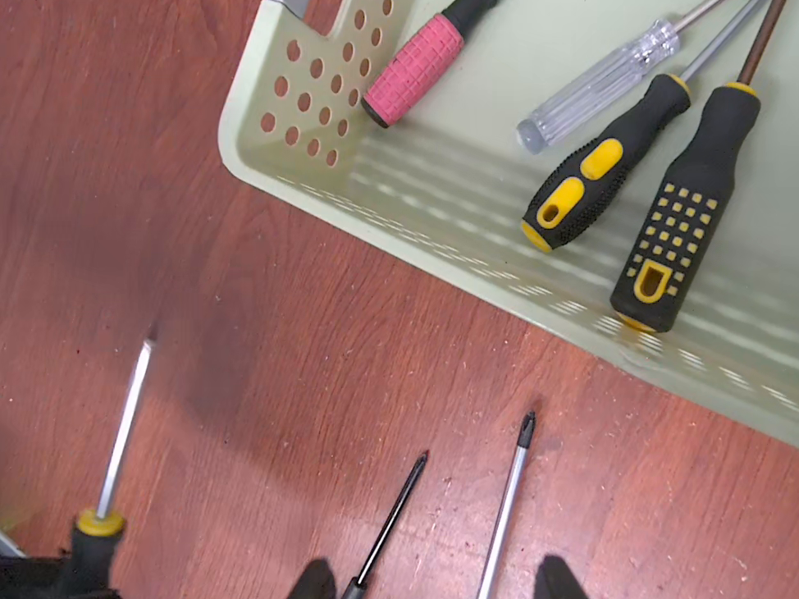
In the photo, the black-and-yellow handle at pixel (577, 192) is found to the right of the gripper.
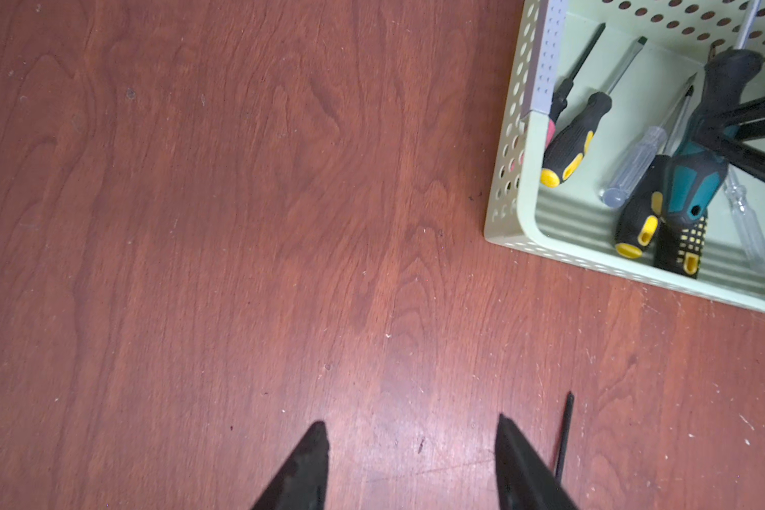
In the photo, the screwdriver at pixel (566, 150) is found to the right of the gripper.
